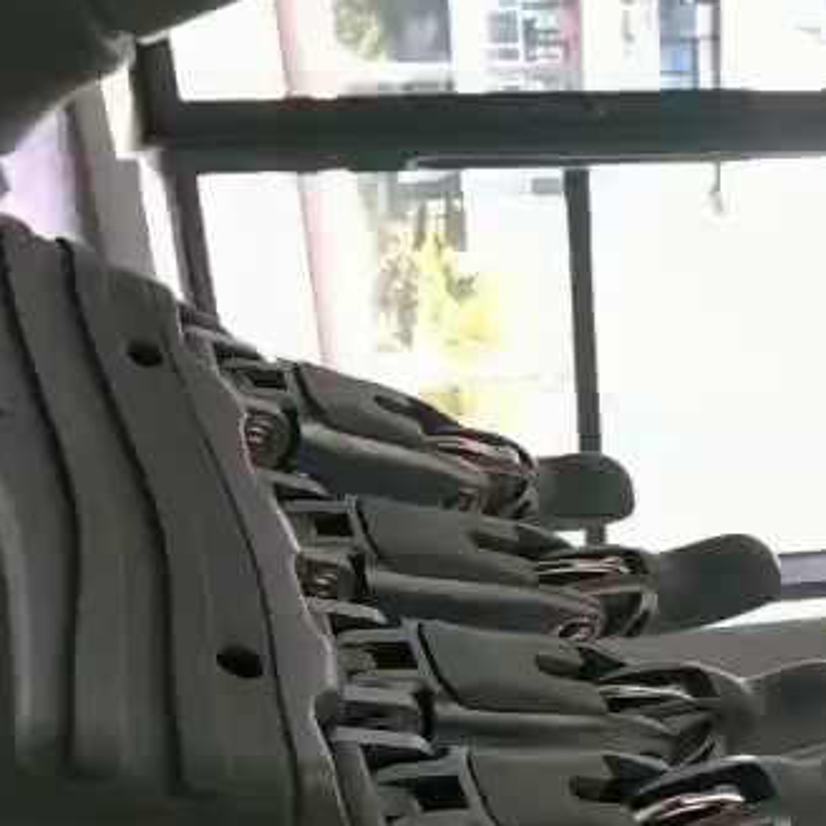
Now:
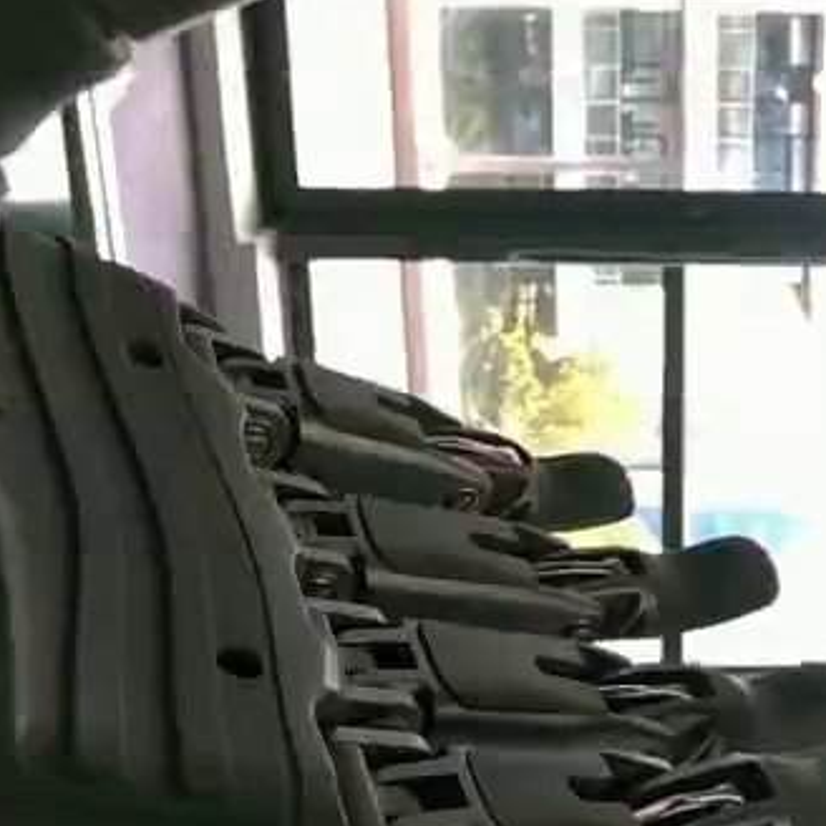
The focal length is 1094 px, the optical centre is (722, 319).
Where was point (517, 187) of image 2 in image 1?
[415, 93]
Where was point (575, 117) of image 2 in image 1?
[474, 24]
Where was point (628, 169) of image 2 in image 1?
[530, 74]
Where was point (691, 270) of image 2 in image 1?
[596, 172]
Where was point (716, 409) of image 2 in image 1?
[628, 312]
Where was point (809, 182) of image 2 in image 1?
[716, 80]
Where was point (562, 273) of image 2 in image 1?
[469, 185]
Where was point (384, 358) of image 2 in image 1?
[288, 281]
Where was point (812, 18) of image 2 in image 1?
out of view
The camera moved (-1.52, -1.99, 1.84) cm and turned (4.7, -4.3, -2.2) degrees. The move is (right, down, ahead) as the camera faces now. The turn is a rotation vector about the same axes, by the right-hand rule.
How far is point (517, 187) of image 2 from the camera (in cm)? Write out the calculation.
Same point in image 1: (415, 93)
Lens distortion: small
Without the rotation = (415, 93) rotated by (-4.7, 4.3, 2.2) degrees = (512, 179)
Disparity in y = 179 − 187 = -8 px, too small to triangulate
Depth ≈ 253.0 cm
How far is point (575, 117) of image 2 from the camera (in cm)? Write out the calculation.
Same point in image 1: (474, 24)
Lens distortion: small
Without the rotation = (474, 24) rotated by (-4.7, 4.3, 2.2) degrees = (572, 114)
Disparity in x = 572 − 575 = -3 px, too small to triangulate
Depth ≈ 249.9 cm
